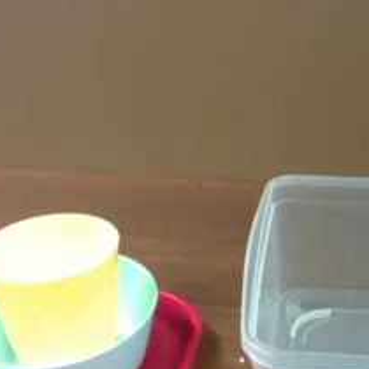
> nearer the camera? the cup at pixel [50, 287] or pixel [21, 216]
The cup at pixel [50, 287]
> From the camera, how far is pixel [211, 130], in inches?
24.2 in
> I want to know how far pixel [196, 216] is from the camera. Give it in inches.
21.5 in
> Is distance camera to pixel [294, 113] smaller than 10 in? True or false?
False
> Which is further into the scene, pixel [148, 134] or pixel [174, 257]?
Pixel [148, 134]
> Distance of pixel [326, 0] from the lens, in inches?
20.9 in
> what is distance between the cup at pixel [50, 287] and pixel [148, 134]
Give it in inches.
13.6 in
